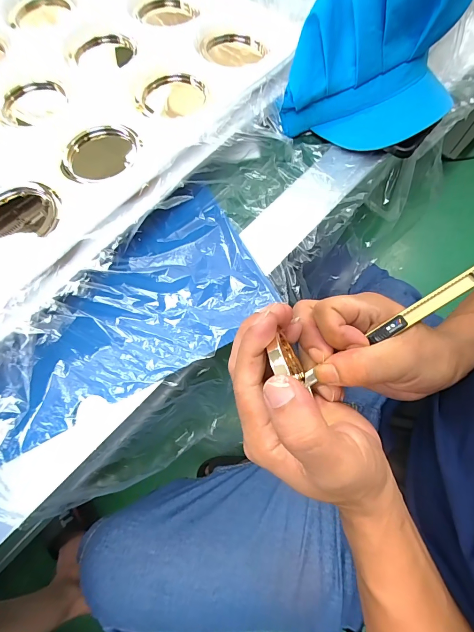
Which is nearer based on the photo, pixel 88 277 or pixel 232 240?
pixel 88 277

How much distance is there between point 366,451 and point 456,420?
132 mm

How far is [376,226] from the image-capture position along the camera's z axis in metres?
0.368

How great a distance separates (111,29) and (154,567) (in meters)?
0.546

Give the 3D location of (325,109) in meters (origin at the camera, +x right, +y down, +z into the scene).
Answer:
(0.088, -0.203, 0.316)

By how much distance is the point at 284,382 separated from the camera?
152 millimetres

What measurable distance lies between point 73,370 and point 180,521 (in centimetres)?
20.3

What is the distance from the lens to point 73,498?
10.07 inches

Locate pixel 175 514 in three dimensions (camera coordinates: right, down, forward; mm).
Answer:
(-66, 214, 345)

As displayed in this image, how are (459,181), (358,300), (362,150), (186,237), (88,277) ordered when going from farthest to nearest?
(459,181) → (362,150) → (186,237) → (88,277) → (358,300)

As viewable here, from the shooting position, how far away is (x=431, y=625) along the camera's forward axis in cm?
17.7

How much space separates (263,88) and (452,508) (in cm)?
38.0

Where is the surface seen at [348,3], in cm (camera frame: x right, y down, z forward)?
(9.4, -26.1, 26.7)

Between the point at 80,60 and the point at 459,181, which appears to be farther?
the point at 459,181

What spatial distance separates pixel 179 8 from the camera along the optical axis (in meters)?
0.362

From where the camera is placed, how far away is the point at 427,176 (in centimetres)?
39.1

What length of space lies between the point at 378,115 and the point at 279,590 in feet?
1.526

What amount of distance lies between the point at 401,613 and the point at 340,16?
0.434 m

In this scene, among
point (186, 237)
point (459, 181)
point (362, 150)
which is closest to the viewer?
point (186, 237)

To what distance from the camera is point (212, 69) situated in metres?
0.307

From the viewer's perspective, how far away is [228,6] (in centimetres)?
35.5

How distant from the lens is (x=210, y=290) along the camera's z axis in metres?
0.274

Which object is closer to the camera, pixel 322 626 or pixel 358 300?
pixel 358 300
